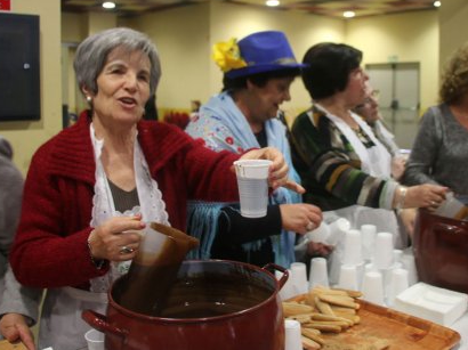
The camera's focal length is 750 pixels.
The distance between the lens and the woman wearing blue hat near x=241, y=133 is 2.39 m.
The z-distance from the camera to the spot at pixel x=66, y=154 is 1.88 m.
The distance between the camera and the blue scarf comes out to 2.38 m.
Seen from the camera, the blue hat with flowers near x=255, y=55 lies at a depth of 2.45 m.
